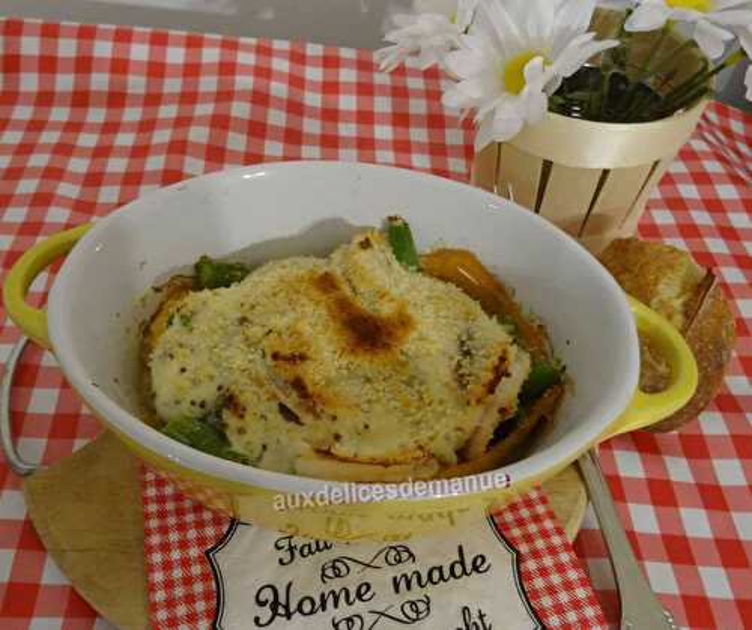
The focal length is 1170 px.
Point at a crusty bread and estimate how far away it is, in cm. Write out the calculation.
Pixel: (680, 308)
Opposite edges: (645, 241), (710, 400)
Size in the image = √((710 − 645)² + (400 − 241)²) = 172 px
True size ≈ 7.4 cm
Depth = focal length × true size / size in the image = 1170 × 7.4 / 172 = 50.3 cm
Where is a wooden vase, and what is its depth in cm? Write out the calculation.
Pixel: (590, 164)
Opposite edges: (500, 194), (704, 107)
Size in the image = √((704 − 500)² + (194 − 107)²) = 222 px
True size ≈ 10.0 cm
Depth = focal length × true size / size in the image = 1170 × 10.0 / 222 = 52.7 cm
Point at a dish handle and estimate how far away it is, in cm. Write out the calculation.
Pixel: (679, 373)
Opposite edges: (647, 426), (668, 321)
Size in the image = √((668 − 647)² + (426 − 321)²) = 107 px
True size ≈ 3.9 cm
Depth = focal length × true size / size in the image = 1170 × 3.9 / 107 = 42.6 cm
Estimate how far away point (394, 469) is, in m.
0.403
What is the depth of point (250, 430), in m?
0.412
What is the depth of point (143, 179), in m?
0.642
